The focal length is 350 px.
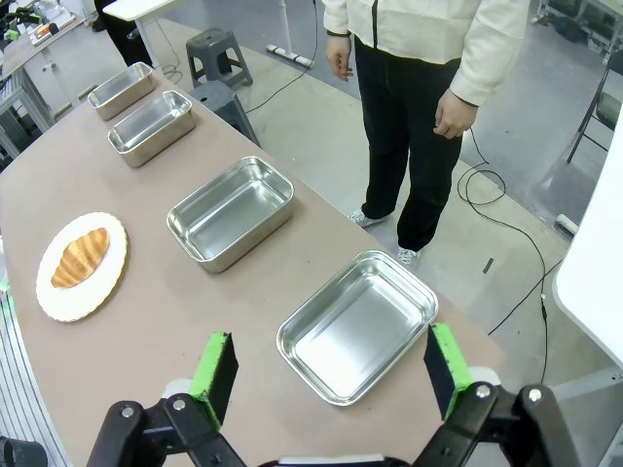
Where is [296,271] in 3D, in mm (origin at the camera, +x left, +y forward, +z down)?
(23, 509, 45)

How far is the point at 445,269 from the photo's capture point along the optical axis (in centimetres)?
144.2

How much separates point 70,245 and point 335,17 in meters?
0.826

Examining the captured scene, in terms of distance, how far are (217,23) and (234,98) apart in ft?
7.419

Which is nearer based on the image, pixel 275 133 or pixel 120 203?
pixel 120 203

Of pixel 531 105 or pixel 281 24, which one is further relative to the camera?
pixel 281 24

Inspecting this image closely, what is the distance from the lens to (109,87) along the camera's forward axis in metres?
0.805

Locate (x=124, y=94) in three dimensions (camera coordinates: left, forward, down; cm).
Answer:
(48.3, 75.9, -37.6)

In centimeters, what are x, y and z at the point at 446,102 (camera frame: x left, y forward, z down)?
(-29.1, 68.5, -30.1)

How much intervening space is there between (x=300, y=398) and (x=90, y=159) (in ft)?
2.336

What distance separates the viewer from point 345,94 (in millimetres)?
2162

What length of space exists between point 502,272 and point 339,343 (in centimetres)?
125.4

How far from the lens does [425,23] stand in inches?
23.96

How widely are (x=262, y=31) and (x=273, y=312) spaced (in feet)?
10.084

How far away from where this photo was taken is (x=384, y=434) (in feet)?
1.251

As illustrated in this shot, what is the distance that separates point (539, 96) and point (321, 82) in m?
1.611

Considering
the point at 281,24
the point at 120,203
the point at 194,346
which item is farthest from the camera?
the point at 281,24

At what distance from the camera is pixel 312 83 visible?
2.264m

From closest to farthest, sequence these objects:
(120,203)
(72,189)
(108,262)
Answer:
1. (108,262)
2. (120,203)
3. (72,189)

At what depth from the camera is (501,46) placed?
52.1 centimetres

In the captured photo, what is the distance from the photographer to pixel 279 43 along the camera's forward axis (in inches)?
102.79

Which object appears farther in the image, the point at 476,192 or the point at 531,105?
the point at 531,105

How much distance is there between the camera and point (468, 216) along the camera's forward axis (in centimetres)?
155.9
